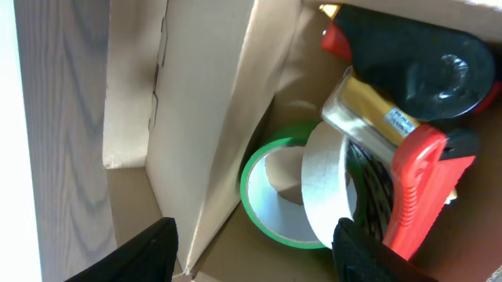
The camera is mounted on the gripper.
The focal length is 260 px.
- gripper centering move for the barcode label at (394, 117): Right 7.7 cm, then up 2.4 cm.
- fingertip distance (the red cutter at (434, 156)): 7.9 cm.
- gripper approach distance the barcode label at (394, 117): 5.7 cm.
